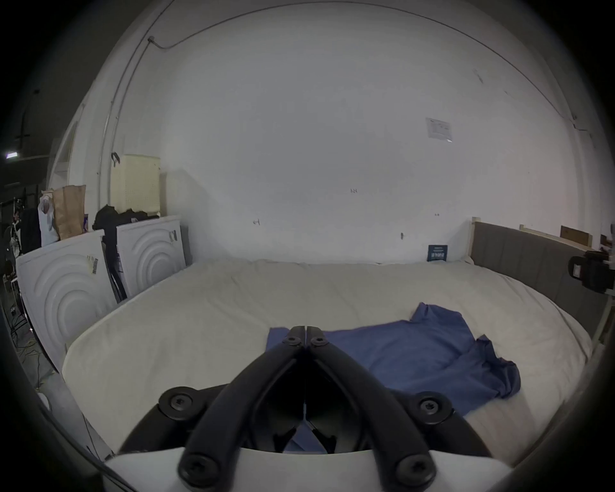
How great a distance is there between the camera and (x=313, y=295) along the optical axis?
717 mm

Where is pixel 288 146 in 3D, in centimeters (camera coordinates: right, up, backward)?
(-12.7, 65.1, -106.4)

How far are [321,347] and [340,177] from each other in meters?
1.122

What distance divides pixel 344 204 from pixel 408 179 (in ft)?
1.554

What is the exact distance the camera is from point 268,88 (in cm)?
96.6

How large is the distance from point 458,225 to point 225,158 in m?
1.754

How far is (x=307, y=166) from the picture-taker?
108.1 cm

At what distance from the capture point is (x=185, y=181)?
46.79 inches

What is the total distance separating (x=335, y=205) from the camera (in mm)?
1117

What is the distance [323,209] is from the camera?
1131 millimetres

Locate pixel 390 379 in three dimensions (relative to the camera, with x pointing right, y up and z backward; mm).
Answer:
(183, -291, -304)

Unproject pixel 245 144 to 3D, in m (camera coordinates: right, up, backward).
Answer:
(-0.426, 0.703, -1.085)

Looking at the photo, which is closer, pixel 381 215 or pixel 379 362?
pixel 379 362

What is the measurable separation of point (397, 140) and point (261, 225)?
1.074m

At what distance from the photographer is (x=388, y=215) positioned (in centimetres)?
109.4

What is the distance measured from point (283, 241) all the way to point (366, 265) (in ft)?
1.823

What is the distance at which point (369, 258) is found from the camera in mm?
1165

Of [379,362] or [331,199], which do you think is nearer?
[379,362]

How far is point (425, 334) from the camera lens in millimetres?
414

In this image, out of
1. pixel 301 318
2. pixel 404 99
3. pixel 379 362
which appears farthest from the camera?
pixel 404 99

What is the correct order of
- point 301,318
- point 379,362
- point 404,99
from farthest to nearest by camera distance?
point 404,99
point 301,318
point 379,362

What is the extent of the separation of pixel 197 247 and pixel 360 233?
1236 mm
